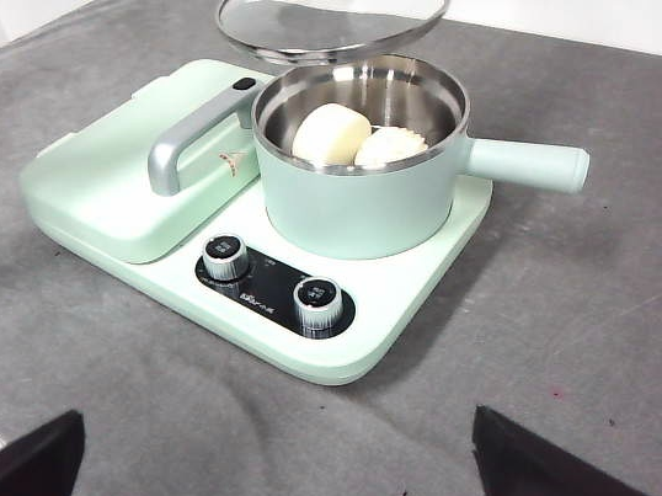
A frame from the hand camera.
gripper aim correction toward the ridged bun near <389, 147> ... right: 7.9 cm, up: 2.6 cm
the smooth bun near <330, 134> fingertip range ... 32.9 cm
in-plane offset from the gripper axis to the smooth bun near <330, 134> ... right: 3.9 cm, up: 3.3 cm
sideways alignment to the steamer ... right: 5.8 cm
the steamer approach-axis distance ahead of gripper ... 26.3 cm
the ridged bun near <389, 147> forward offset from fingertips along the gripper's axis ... 30.4 cm
